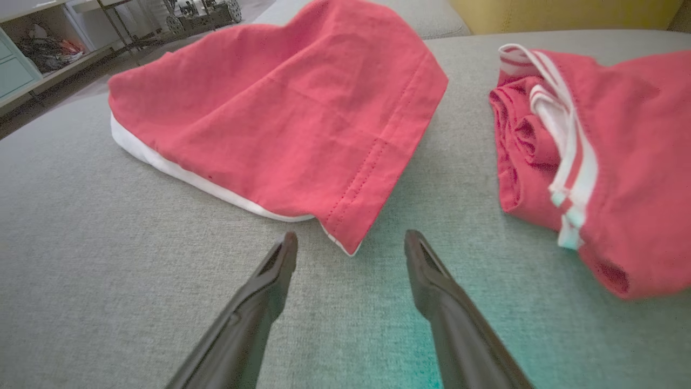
Of point 204,126 and point 241,304, the shallower in depth is point 241,304.
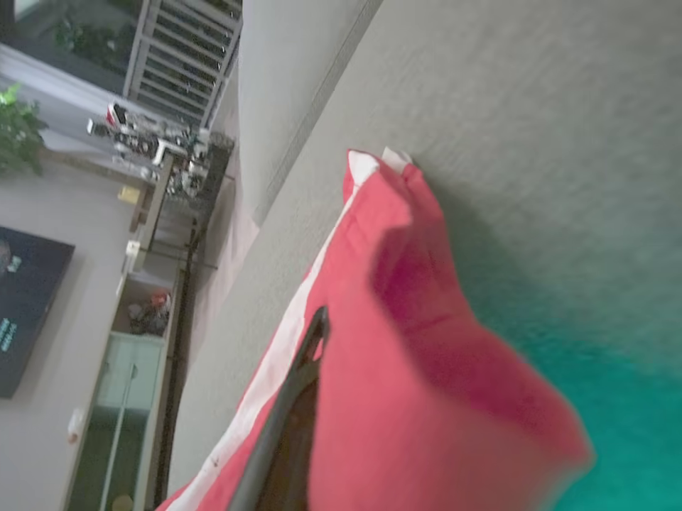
Of point 112,277 and point 50,462, the shallower in depth is point 50,462.
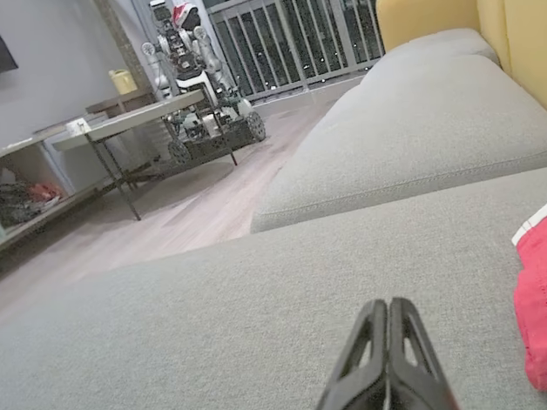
Of point 212,117 and point 409,55, the shallower in depth is point 409,55.
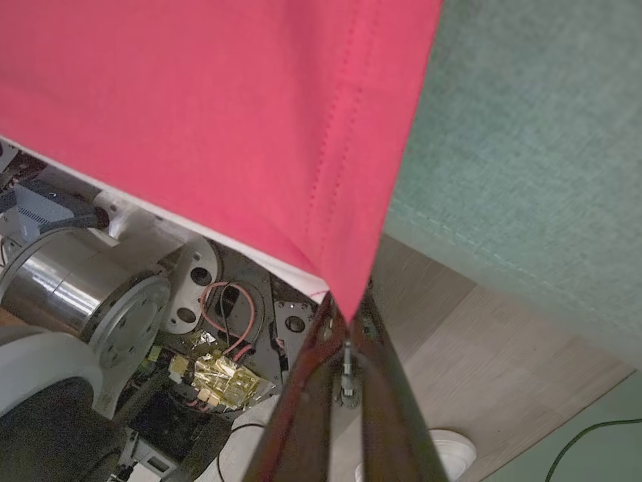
Of point 412,341 and point 543,180, the shallower in depth is point 543,180.
